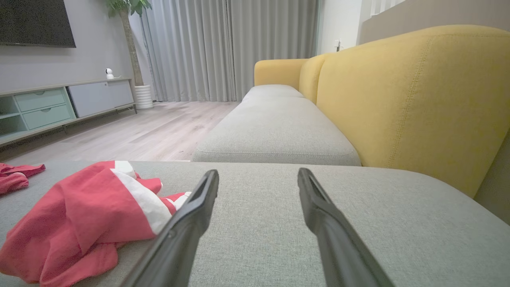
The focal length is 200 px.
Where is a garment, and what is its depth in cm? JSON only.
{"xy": [79, 211], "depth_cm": 19.1}
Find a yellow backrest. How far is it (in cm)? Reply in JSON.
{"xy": [418, 95], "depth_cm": 46.7}
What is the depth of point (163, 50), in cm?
348.1
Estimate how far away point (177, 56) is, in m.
3.51
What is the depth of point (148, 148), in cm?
160.7
